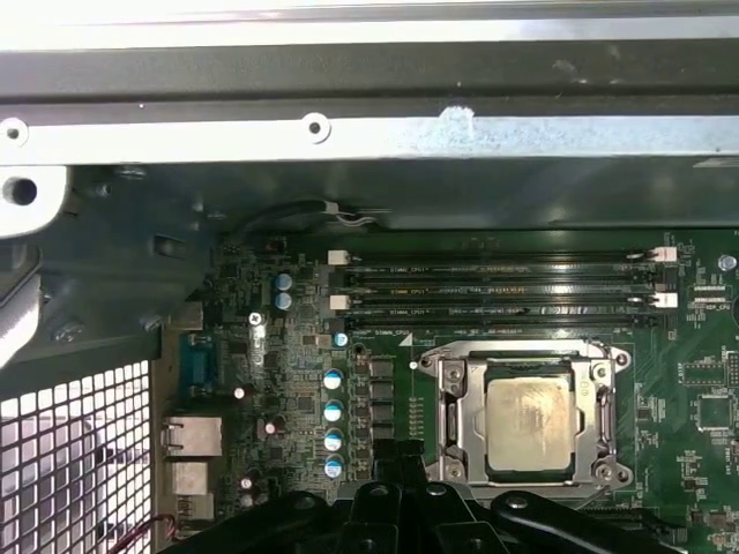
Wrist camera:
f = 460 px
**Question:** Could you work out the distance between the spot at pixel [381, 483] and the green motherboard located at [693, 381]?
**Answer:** 18.5 cm

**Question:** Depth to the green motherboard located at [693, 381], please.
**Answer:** 21.9 cm

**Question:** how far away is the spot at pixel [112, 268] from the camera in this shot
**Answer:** 11.6 cm

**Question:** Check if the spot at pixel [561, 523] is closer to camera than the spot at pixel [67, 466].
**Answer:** Yep

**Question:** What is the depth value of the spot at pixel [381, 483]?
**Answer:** 11.6 cm

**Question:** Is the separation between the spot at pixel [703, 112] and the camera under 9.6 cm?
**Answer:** Yep

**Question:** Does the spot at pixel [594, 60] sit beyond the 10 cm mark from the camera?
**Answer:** Nope

